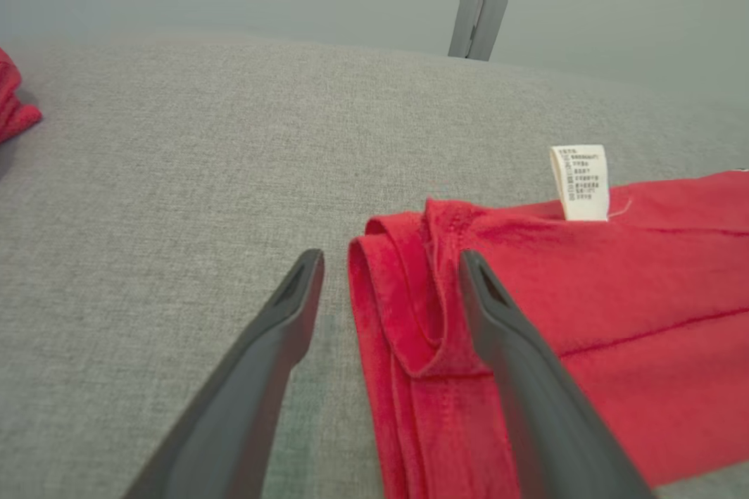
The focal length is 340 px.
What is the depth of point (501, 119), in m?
0.23
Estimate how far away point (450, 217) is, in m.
0.12
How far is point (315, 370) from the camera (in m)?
0.11
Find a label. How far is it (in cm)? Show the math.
Pixel: (578, 181)
Edges: (577, 145), (584, 220)
Apparent size = sqrt((584 - 577)**2 + (220 - 145)**2) = 75 px
Physical size ~ 3.0 cm
Distance from the camera = focal length * physical size / apparent size = 340 * 3.0 / 75 = 13.6 cm
